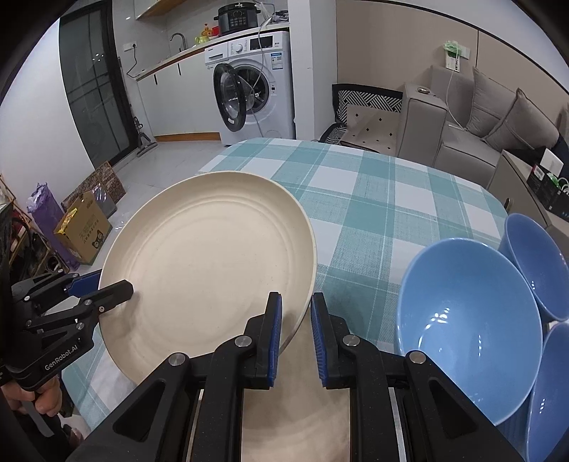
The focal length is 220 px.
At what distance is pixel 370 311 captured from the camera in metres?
0.217

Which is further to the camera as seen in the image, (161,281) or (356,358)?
(161,281)

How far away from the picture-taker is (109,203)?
1.109 metres

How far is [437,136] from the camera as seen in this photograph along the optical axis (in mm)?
720

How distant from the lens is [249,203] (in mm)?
195

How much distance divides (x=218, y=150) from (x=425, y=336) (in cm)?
175.8

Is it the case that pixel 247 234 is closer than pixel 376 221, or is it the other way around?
pixel 247 234

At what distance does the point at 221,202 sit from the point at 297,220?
0.087 metres

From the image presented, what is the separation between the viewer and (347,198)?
339 mm

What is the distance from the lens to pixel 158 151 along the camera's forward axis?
1758mm

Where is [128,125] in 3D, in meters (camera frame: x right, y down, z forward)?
(-1.769, -1.290, 1.545)

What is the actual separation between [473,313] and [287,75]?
1.359 meters

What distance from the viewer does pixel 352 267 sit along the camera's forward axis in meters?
0.255

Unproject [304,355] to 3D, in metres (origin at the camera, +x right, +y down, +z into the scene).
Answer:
(0.009, 0.102, 0.184)

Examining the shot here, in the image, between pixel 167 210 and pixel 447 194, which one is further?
pixel 447 194

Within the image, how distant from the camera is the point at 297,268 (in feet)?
0.497

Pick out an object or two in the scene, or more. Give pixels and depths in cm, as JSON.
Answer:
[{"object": "blue bowls", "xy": [469, 320], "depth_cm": 17.0}]

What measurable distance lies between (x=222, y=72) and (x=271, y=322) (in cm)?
145.3
